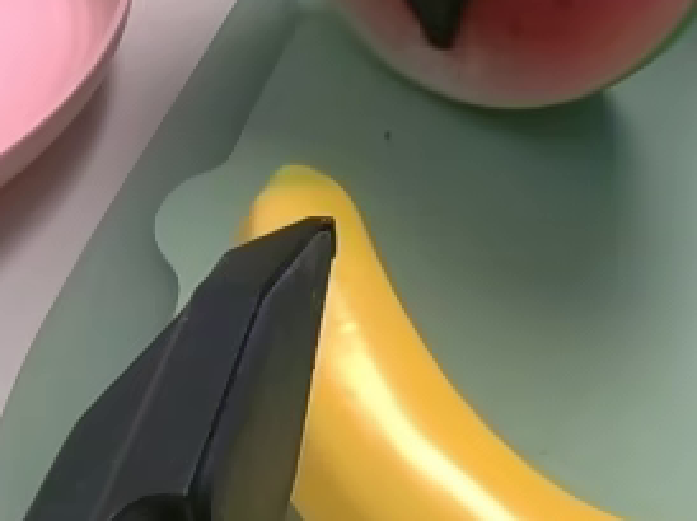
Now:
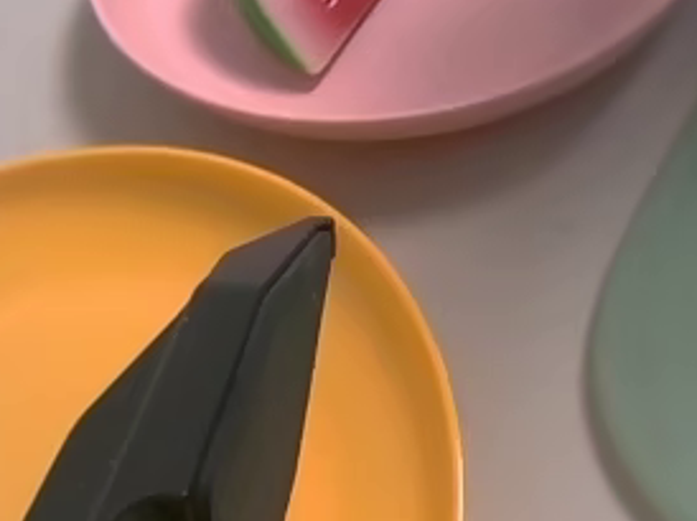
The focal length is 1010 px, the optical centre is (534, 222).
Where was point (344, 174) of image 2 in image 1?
out of view
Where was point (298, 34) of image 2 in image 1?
out of view
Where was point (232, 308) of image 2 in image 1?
on the gripper
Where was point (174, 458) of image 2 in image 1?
on the gripper
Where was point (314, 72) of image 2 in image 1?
out of view
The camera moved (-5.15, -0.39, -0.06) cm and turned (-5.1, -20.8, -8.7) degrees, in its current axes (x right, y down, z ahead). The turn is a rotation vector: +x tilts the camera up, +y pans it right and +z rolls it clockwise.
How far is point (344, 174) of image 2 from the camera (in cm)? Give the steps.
In image 1: out of view, so can't triangulate
Depth ≈ 28.1 cm
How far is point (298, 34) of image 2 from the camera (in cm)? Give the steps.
In image 1: out of view, so can't triangulate
Depth ≈ 29.0 cm
